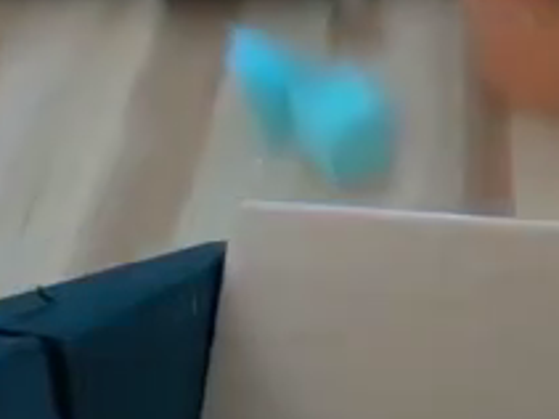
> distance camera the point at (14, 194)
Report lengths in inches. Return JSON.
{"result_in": 14.9}
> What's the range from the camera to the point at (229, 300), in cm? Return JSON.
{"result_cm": 9.7}
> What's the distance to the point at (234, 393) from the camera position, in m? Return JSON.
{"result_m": 0.093}
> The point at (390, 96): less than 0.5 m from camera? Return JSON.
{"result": true}
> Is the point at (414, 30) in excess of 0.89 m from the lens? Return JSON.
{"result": false}
